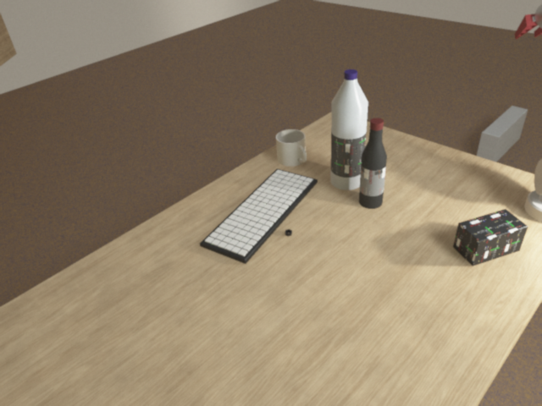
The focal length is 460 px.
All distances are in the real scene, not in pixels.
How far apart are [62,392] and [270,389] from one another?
1.201 ft

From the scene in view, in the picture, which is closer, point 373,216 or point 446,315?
point 446,315

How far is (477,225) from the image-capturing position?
978 millimetres

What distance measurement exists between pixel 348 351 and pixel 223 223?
0.447 metres

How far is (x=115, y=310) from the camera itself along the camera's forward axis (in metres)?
0.949

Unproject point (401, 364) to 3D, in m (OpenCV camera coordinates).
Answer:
(0.229, 0.283, 0.807)

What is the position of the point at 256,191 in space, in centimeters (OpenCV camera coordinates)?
(-4.0, -3.1, 122.7)

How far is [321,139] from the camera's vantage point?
146.5 centimetres

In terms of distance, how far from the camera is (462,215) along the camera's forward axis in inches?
44.02

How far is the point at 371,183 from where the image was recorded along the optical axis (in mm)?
1117

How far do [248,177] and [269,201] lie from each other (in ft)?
0.524

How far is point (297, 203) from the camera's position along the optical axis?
118.9 cm

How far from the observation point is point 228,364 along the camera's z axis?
0.830 metres

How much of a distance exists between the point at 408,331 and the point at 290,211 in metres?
0.429

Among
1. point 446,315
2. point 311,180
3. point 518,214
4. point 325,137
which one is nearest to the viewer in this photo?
point 446,315

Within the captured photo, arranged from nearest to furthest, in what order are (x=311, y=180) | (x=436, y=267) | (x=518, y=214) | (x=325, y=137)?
1. (x=436, y=267)
2. (x=518, y=214)
3. (x=311, y=180)
4. (x=325, y=137)

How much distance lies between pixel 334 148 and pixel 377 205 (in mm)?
180

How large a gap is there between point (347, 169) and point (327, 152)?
21.3 cm

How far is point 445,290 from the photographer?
0.933 m

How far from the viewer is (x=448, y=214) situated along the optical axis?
1.124m

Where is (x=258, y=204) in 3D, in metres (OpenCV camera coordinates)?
(-0.032, 0.003, 1.181)
